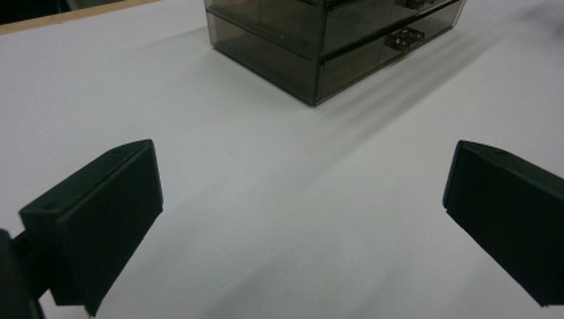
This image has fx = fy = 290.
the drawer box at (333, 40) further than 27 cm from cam No
